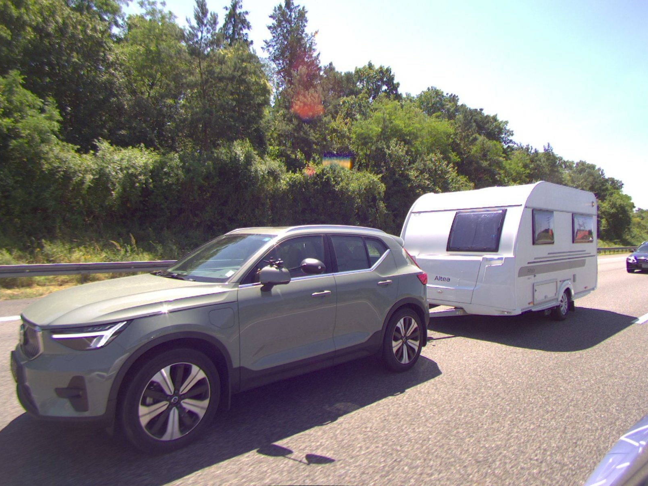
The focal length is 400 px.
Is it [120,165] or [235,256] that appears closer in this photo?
[235,256]

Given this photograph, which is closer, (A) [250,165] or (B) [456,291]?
(B) [456,291]

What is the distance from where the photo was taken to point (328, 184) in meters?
23.3

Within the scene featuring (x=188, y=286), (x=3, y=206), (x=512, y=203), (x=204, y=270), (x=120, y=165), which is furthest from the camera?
(x=120, y=165)

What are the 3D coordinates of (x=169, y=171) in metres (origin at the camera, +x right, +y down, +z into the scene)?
(-7.00, -3.11, 17.90)

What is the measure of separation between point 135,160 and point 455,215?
13.7 m

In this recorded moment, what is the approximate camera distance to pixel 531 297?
6.55 meters

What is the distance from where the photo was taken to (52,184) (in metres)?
14.6

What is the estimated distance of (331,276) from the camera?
3913 mm

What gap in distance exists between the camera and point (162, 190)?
678 inches

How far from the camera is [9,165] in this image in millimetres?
13880

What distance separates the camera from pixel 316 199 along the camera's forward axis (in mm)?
23424

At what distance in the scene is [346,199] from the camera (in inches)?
976

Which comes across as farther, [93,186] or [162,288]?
[93,186]

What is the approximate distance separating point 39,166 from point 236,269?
14.4 meters

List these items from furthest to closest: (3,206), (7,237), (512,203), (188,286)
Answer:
1. (3,206)
2. (7,237)
3. (512,203)
4. (188,286)

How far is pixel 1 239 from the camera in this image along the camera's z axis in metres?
12.9

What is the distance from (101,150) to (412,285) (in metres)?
16.5

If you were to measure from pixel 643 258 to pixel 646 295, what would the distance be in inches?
414

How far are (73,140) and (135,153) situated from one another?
4.86 meters

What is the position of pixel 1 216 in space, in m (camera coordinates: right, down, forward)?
(-11.39, -0.91, 13.79)

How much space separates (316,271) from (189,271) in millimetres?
1499

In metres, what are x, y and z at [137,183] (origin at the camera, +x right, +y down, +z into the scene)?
(-7.47, -2.29, 15.79)
